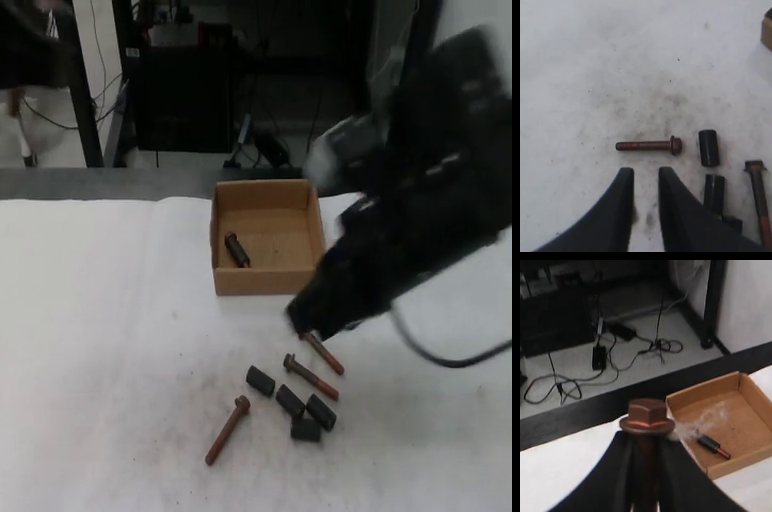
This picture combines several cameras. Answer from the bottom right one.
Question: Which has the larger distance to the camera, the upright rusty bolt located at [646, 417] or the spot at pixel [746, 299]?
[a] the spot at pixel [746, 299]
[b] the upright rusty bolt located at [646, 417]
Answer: [a] the spot at pixel [746, 299]

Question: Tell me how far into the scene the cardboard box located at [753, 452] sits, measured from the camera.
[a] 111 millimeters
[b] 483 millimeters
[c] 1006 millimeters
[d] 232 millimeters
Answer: [b] 483 millimeters

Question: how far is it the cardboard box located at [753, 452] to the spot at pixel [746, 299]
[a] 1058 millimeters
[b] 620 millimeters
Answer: [a] 1058 millimeters

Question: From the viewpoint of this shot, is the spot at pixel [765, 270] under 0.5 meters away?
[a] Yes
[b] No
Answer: [b] No

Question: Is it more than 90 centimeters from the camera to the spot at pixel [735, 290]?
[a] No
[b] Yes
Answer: [b] Yes

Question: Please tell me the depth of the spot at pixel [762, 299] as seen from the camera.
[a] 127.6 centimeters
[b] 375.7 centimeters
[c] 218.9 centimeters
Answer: [a] 127.6 centimeters

